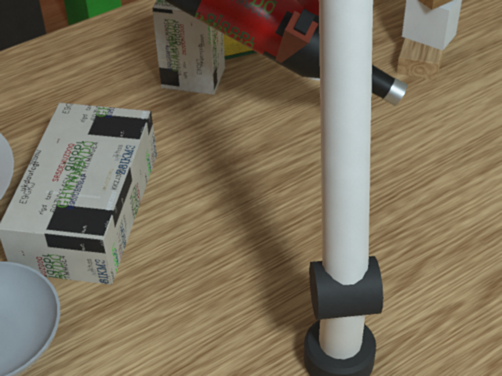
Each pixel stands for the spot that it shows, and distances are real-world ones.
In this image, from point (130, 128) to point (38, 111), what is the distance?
8.15 inches

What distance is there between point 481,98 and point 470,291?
1.127 feet

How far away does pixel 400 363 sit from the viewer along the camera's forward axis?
0.922 metres

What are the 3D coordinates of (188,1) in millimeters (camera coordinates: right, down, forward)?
(-72, -215, 1027)

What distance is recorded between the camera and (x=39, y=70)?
1.284m

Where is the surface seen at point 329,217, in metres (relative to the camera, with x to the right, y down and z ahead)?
(0.069, 0.026, 0.786)

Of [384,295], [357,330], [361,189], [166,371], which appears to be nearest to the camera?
[361,189]

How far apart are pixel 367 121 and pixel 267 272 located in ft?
1.038

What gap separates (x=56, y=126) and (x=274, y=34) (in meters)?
0.287

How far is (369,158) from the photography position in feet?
2.508

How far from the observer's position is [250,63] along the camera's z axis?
128.7cm

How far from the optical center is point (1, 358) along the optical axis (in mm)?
930

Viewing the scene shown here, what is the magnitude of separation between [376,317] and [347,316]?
144 millimetres

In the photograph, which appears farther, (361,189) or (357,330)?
(357,330)

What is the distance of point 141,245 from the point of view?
1.043 metres

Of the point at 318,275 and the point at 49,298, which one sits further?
the point at 49,298

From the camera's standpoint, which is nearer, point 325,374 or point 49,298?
point 325,374

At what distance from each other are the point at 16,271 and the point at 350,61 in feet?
1.544

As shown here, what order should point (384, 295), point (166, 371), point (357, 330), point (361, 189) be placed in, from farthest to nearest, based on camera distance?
point (384, 295) > point (166, 371) > point (357, 330) > point (361, 189)

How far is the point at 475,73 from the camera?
1.262 m

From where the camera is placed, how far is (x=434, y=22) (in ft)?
4.040

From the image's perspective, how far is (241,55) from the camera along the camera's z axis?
1.297 meters

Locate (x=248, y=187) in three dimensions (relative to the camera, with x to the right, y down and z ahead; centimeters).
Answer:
(-0.3, 0.0, 110.8)
